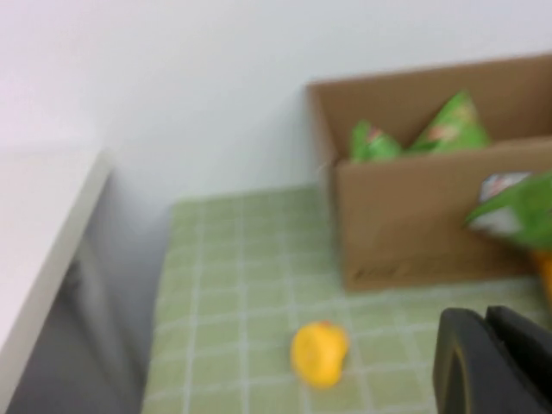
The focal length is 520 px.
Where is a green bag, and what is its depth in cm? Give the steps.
Location: (454, 129)
Edge pixels: (411, 146), (477, 117)
Span in pixels = √((477 − 411)² + (146 − 117)²) = 72 px
True span ≈ 8.4 cm
Distance from the camera = focal length × true span / span in pixels = 520 × 8.4 / 72 = 60.7 cm
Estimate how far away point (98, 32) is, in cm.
58.6
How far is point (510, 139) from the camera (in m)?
0.659
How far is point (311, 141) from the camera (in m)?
0.668
